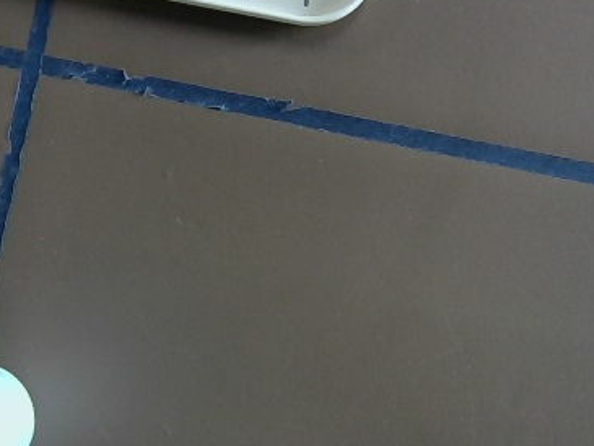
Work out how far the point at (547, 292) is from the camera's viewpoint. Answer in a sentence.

Its depth is about 35.4 cm.

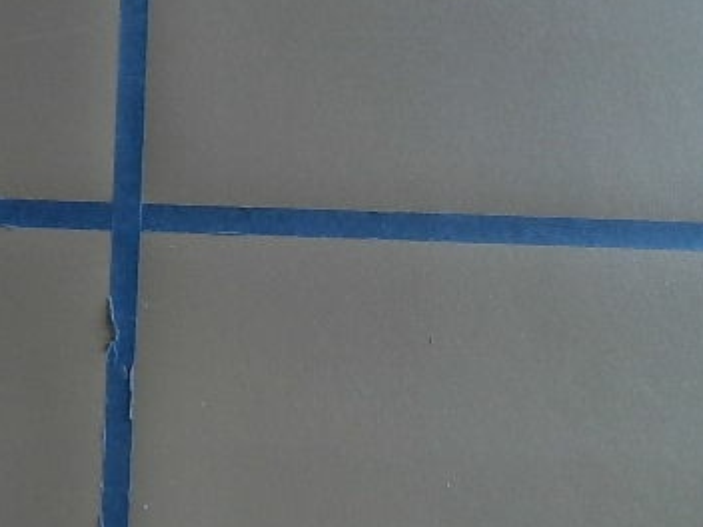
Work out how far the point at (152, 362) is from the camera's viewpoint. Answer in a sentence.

Its depth is about 31.9 cm.

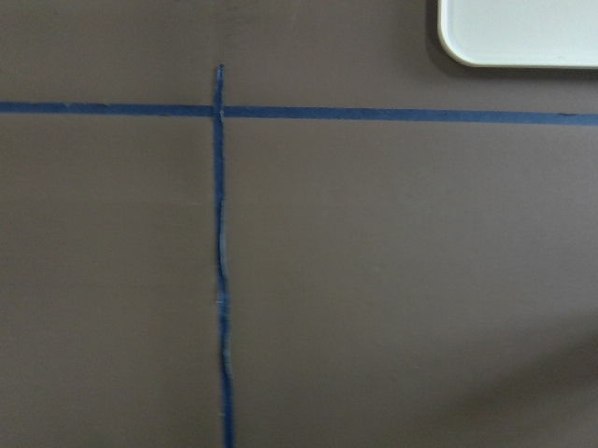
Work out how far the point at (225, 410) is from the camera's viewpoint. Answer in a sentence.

Its depth is about 39.5 cm.

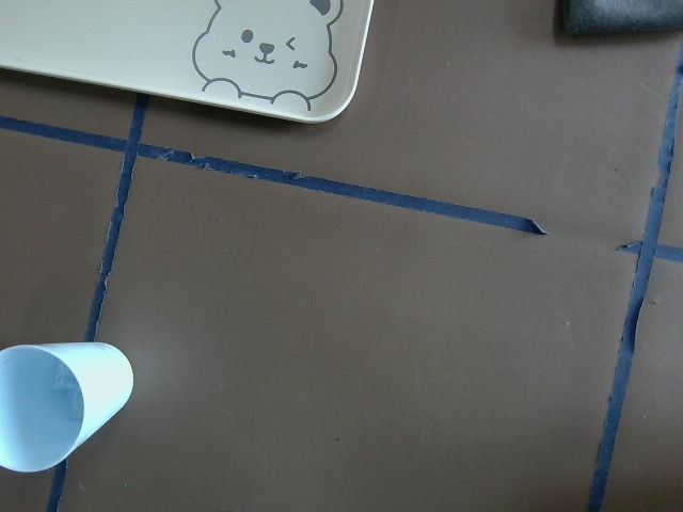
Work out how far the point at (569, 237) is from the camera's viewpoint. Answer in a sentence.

Its depth is about 36.1 cm.

